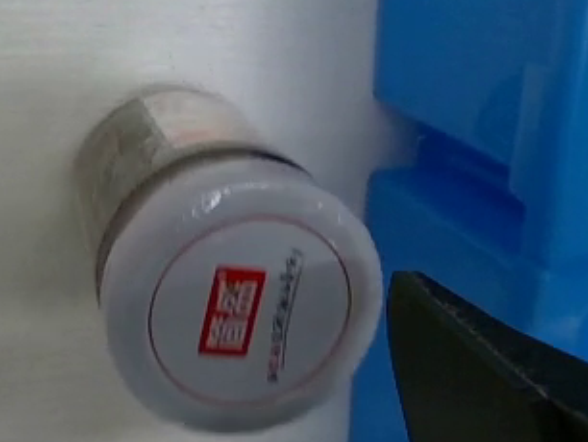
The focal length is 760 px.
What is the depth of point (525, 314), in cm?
16.0
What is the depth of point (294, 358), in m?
0.166
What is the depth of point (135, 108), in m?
0.222
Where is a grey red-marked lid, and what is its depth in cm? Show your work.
Position in the image: (243, 279)
Endpoints: (138, 395), (335, 198)
Span in the image = √((335 − 138)² + (395 − 198)²) = 279 px
Physical span ≈ 5.9 cm
Depth = focal length × physical span ÷ span in the image = 760 × 5.9 ÷ 279 = 16.1 cm
